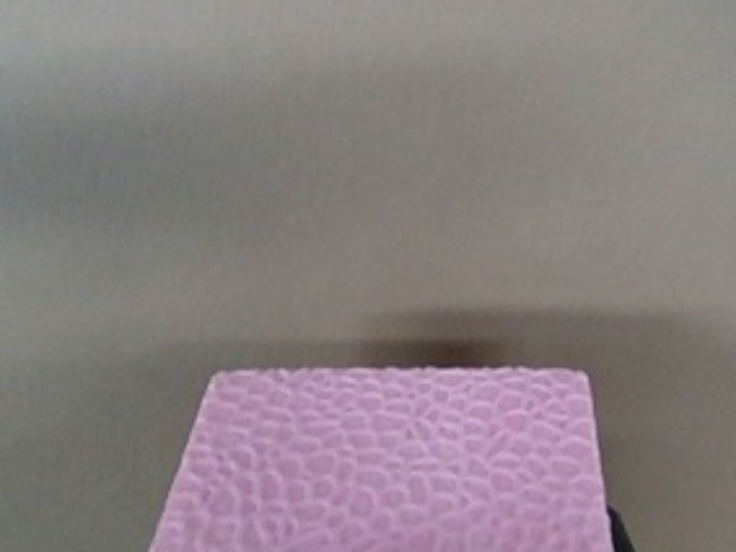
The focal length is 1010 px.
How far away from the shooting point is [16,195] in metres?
0.196

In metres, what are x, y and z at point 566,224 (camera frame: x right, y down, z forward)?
(0.036, -0.010, 0.182)

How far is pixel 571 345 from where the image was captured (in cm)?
19.0

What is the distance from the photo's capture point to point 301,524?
0.127 m

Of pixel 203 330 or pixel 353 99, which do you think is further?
pixel 203 330

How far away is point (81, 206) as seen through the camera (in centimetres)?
19.5

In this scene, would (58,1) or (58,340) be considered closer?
(58,1)

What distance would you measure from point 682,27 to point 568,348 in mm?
63

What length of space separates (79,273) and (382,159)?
64 mm

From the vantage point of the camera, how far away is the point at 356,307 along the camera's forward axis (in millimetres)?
194

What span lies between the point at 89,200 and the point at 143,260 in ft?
0.050

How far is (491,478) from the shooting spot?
0.132 metres

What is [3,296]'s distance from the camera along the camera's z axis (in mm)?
204

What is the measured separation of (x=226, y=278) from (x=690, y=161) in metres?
0.089

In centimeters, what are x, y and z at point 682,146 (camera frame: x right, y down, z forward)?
(5.6, -2.3, 17.4)

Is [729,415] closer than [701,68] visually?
No

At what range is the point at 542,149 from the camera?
17.8 centimetres

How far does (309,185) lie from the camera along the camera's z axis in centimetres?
18.7

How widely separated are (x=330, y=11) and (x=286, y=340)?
0.209 ft

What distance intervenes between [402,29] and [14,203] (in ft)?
0.268

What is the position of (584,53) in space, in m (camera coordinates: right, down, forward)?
(0.038, -0.039, 0.171)
